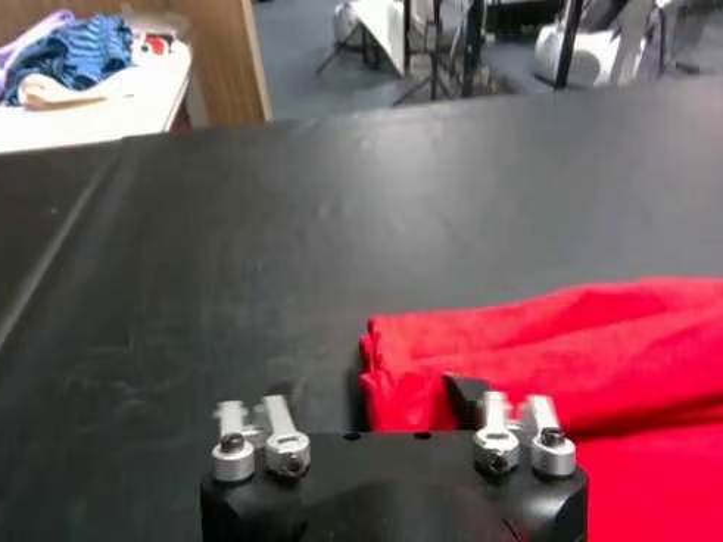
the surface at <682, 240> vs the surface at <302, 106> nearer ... The surface at <682, 240>
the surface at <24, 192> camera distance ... 50 centimetres
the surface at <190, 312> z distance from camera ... 35 centimetres
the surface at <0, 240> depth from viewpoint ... 44 centimetres
